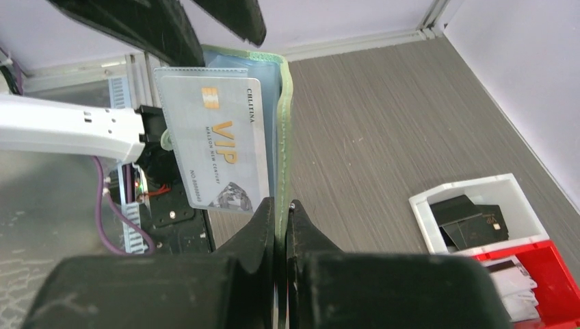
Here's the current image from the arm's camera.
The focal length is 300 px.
Query: Is the black card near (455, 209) less wide than 7 centimetres?
Result: yep
Query: To move the white bin near (496, 190) onto the spot where the black card near (455, 209) is, which way and how far in camera left/right, up/down and forward/back? Use cm.
Result: 7.9 centimetres to the left / 3.4 centimetres down / 0.6 centimetres back
